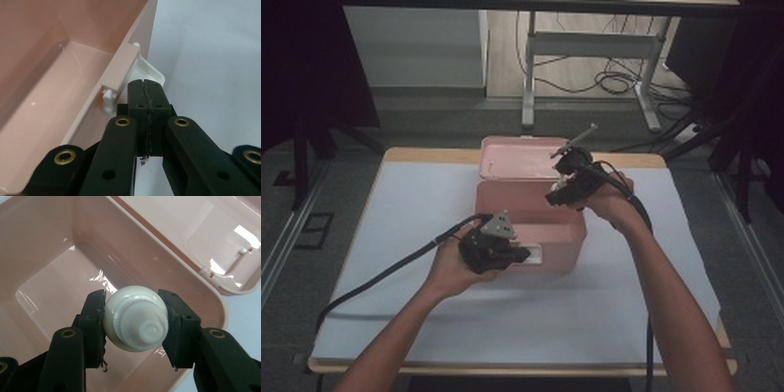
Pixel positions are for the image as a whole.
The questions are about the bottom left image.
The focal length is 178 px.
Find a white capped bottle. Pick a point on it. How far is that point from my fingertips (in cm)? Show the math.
Where the fingertips would meet: at (130, 304), depth ~ 11.2 cm
White capped bottle: at (135, 318), depth ~ 7.6 cm
Forward = object depth - fingertip depth = 7.6 - 11.2 = -3.6 cm
Right of the fingertips ~ 0.0 cm
Down from the fingertips ~ 0.4 cm
Total distance = sqrt(forward**2 + right**2 + down**2) = sqrt((-3.6)**2 + 0.0**2 + 0.4**2) = 3.6 cm
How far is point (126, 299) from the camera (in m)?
0.084
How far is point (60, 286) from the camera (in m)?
0.271
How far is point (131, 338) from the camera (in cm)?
7.7
